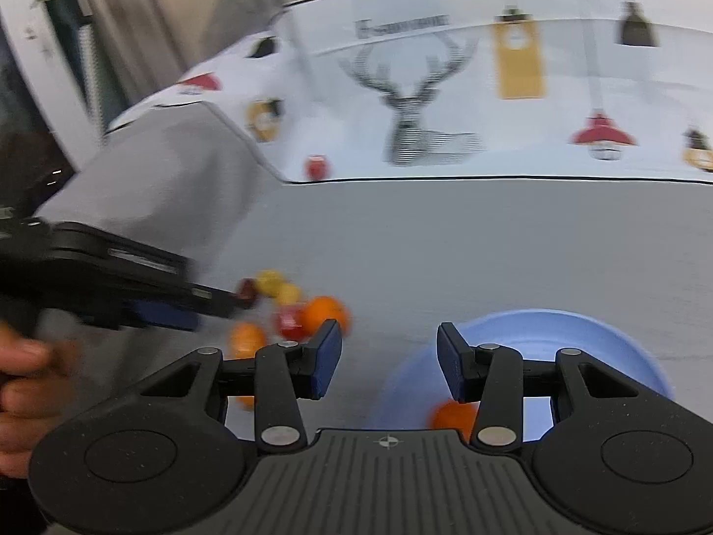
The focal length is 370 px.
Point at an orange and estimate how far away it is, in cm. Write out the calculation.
Position in the image: (325, 307)
Edge pixels: (301, 316), (350, 315)
Size in pixels = sqrt((350 - 301)^2 + (316 - 315)^2) = 49 px
True size: about 3.9 cm
Distance = focal length * true size / size in pixels = 370 * 3.9 / 49 = 29.4 cm
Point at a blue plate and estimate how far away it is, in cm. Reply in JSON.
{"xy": [416, 389], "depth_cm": 22.7}
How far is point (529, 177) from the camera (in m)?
0.378
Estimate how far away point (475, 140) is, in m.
0.437
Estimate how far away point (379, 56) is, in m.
0.484
